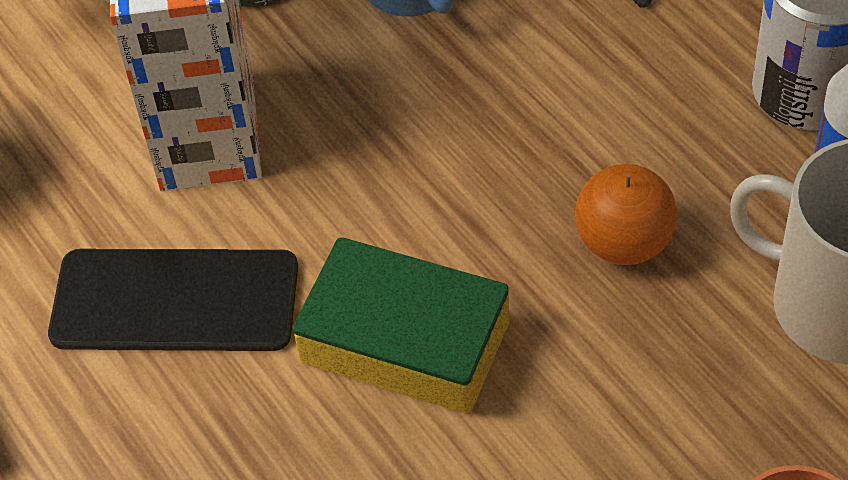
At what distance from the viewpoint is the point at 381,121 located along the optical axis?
1.204m

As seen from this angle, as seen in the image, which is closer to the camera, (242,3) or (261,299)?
(261,299)

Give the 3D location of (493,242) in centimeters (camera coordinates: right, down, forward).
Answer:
(4.4, 0.2, 113.9)

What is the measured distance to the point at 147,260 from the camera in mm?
1136

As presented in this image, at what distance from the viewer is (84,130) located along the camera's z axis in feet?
3.981

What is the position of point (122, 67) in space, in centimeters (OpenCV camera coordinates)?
(-21.1, -12.1, 124.5)

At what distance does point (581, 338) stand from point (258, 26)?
34.5 cm

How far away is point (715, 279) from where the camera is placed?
1.113 m

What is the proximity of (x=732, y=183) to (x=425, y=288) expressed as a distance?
0.226 metres

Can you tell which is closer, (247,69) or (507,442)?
(507,442)

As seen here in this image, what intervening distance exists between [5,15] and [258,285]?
318mm

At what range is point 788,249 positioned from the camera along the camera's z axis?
104.0cm

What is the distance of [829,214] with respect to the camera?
1090mm

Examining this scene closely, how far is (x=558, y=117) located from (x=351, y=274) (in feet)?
0.671

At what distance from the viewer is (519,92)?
1212mm

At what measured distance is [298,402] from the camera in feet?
3.535

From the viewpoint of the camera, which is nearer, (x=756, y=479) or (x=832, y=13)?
(x=756, y=479)
